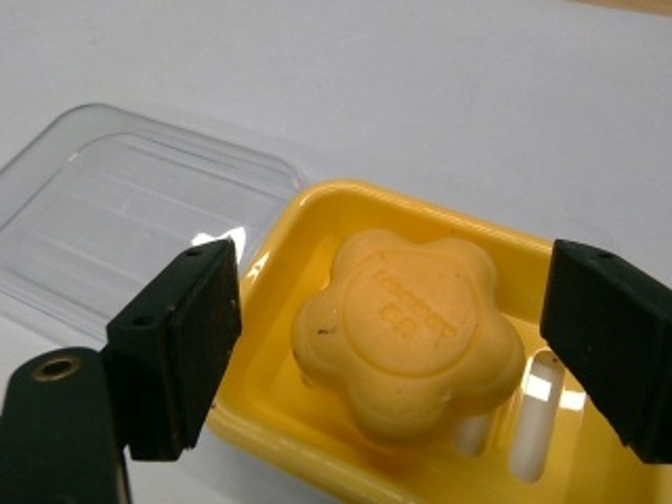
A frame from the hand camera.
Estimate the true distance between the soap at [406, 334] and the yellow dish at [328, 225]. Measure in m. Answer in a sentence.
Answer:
The actual distance between the soap at [406, 334] and the yellow dish at [328, 225] is close to 0.061 m.
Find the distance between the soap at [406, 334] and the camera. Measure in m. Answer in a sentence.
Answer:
The z-distance from the camera to the soap at [406, 334] is 0.119 m.
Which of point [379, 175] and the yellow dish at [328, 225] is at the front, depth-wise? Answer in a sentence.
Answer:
For point [379, 175] versus the yellow dish at [328, 225], closer to the camera is the yellow dish at [328, 225].
